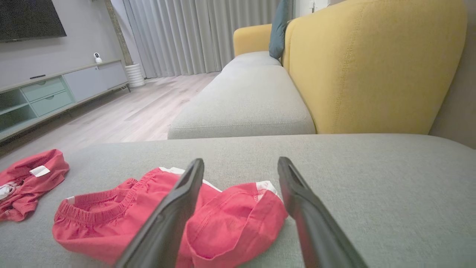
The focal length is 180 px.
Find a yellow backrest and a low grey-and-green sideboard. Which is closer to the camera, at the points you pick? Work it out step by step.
Yellow backrest: at (372, 54), depth ≈ 43.5 cm
Low grey-and-green sideboard: at (40, 98), depth ≈ 172.9 cm
Depths: 43.5 < 172.9
Answer: yellow backrest
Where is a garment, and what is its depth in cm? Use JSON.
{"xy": [34, 175], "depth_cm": 37.5}
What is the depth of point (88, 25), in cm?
260.1
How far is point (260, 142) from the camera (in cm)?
44.5
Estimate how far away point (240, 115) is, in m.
0.675
